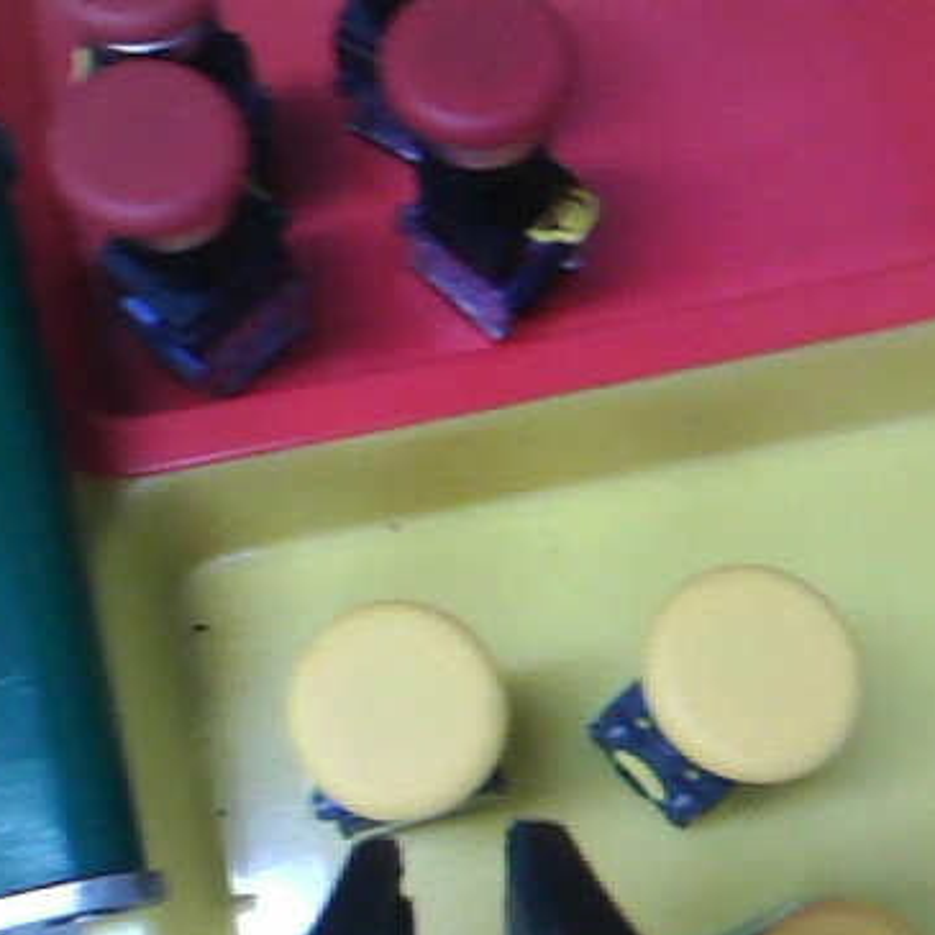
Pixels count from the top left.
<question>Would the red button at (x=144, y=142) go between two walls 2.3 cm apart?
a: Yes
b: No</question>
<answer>b</answer>
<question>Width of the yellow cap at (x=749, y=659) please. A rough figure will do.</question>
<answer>4 cm</answer>
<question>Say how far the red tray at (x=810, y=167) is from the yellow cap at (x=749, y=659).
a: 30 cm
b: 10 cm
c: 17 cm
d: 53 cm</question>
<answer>c</answer>
